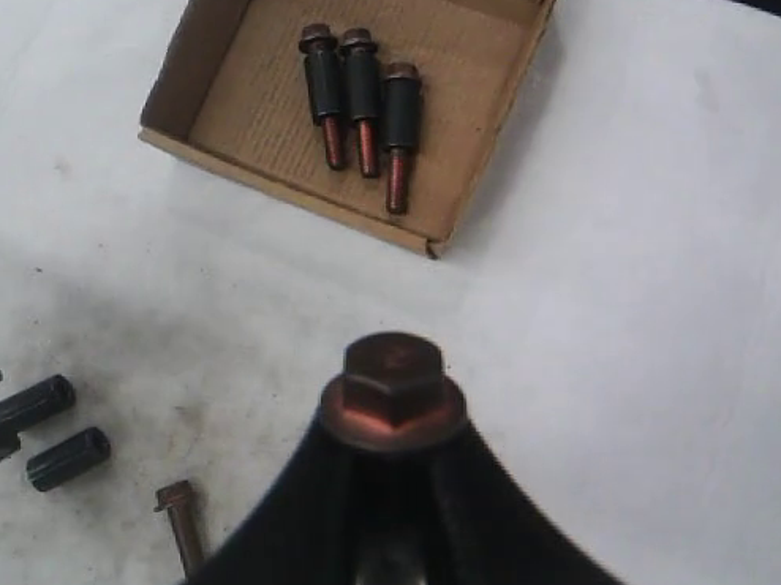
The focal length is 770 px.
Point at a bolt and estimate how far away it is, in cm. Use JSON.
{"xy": [318, 43], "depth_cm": 38.8}
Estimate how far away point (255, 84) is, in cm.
40.9
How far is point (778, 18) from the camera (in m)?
0.378
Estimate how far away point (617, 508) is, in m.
0.347
